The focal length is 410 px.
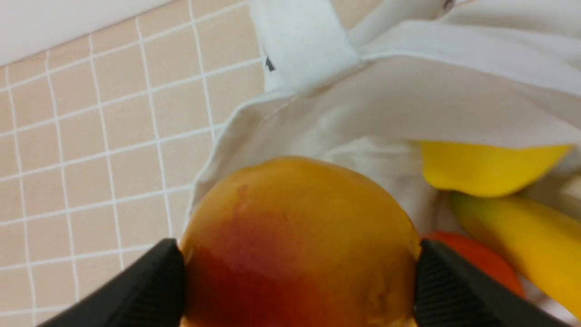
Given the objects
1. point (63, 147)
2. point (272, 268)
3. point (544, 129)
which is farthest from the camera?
point (63, 147)

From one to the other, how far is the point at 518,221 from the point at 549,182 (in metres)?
0.04

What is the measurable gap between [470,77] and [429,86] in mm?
16

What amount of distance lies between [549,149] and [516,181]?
0.02m

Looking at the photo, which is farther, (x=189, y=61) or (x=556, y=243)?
(x=189, y=61)

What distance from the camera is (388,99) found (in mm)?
189

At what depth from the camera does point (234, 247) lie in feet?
0.31

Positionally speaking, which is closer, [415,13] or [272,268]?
[272,268]

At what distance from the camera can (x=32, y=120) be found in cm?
35.1

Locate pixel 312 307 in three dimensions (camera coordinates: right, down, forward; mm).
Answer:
(5, 31, 91)

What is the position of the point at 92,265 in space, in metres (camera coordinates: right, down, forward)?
(-0.158, 0.077, 0.326)

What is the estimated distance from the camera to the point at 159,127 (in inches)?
12.05

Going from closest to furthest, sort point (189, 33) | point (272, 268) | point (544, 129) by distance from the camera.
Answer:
point (272, 268), point (544, 129), point (189, 33)

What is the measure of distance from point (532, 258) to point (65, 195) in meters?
0.33

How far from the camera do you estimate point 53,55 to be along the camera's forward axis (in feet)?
1.12

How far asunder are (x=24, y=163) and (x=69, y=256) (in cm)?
9.3

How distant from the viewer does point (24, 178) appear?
35.3cm

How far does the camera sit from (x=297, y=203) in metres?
0.10

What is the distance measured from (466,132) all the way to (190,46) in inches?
7.99

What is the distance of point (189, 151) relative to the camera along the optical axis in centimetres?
29.7

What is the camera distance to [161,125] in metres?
0.30

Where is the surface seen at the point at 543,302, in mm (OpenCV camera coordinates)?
(114, 61, 187)

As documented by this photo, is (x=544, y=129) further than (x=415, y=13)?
No
